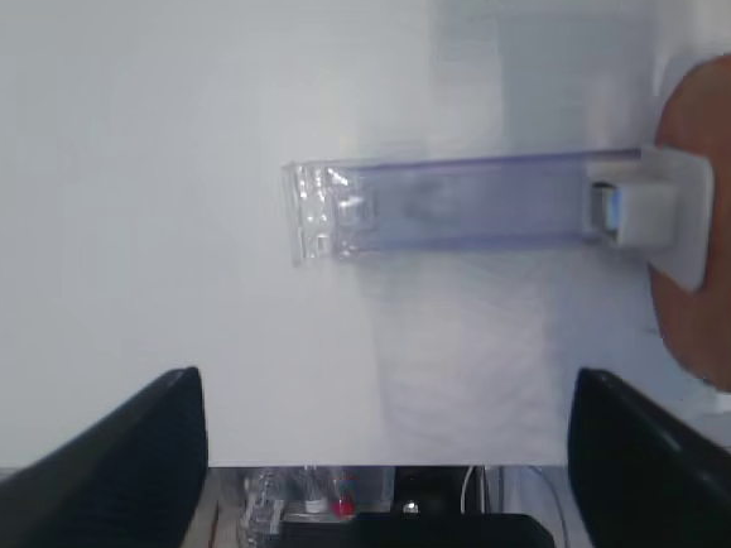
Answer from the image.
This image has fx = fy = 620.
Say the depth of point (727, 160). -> 15.1 cm.
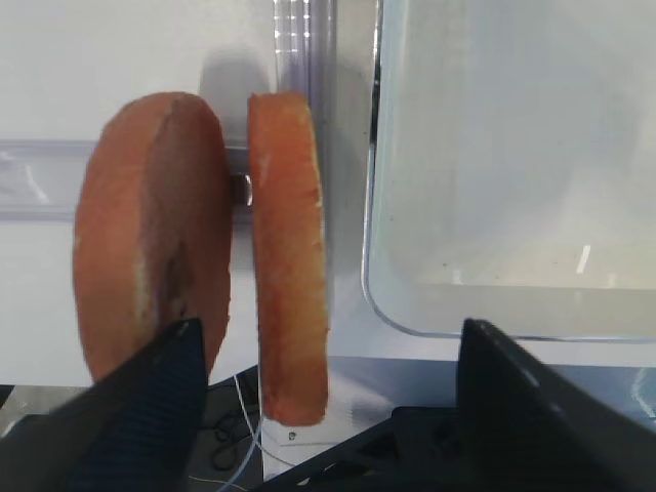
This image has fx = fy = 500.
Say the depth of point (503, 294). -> 22.1 cm.
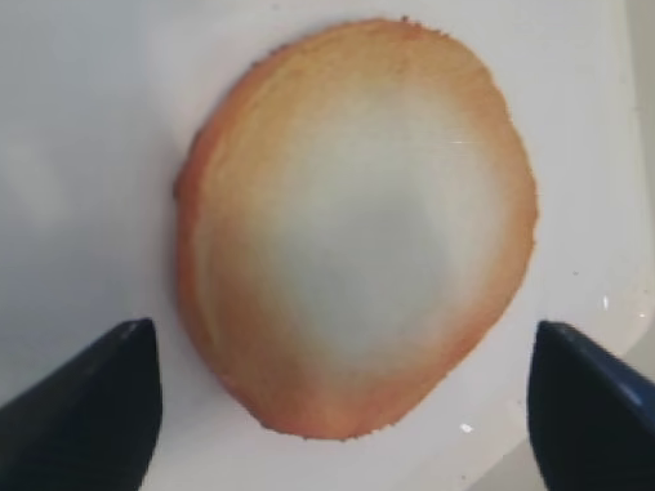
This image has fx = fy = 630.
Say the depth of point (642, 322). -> 23.8 cm.
